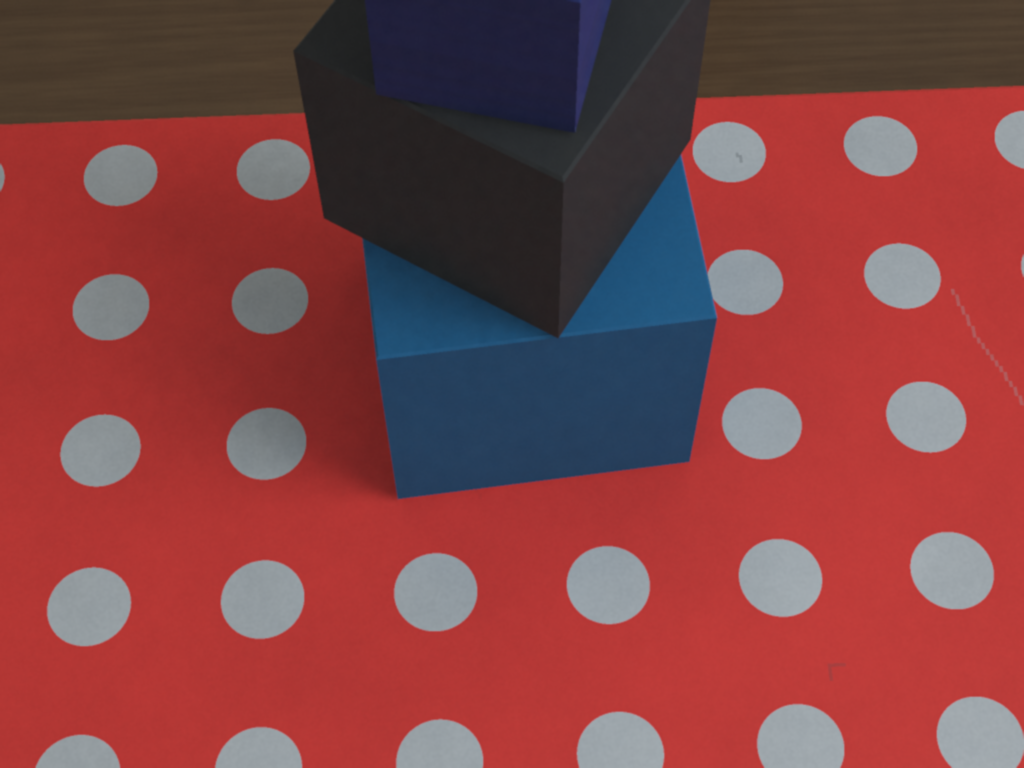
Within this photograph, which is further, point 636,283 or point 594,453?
point 594,453

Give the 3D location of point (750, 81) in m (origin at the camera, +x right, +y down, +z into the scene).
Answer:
(0.179, -0.227, 1.335)

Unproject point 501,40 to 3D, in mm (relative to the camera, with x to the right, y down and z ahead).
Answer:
(-1, -45, 233)

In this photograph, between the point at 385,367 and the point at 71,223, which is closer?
the point at 385,367

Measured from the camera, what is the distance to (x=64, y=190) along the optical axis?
0.365 meters

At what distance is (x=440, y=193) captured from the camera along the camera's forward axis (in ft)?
0.873

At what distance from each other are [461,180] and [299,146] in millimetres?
118

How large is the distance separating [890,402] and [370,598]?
0.106 metres

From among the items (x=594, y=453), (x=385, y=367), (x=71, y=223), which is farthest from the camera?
(x=71, y=223)

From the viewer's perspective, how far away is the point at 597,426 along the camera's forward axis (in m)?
0.316

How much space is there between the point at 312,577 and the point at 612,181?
0.332ft

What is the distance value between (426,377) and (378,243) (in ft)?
0.077

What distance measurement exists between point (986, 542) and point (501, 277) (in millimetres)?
112

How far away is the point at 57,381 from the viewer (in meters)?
0.344

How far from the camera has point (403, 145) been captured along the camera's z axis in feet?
0.855

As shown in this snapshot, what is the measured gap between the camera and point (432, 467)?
0.321 metres

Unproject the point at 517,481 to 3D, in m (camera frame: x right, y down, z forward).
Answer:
(0.001, 0.018, 0.332)

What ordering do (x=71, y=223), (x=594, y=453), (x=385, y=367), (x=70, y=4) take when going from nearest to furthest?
(x=385, y=367) → (x=594, y=453) → (x=71, y=223) → (x=70, y=4)

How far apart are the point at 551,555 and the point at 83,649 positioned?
86 millimetres

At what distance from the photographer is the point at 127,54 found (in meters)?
1.350

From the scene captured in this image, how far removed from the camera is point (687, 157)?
0.368 m

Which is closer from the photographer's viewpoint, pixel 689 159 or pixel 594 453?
pixel 594 453

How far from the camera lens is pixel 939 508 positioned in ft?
1.084
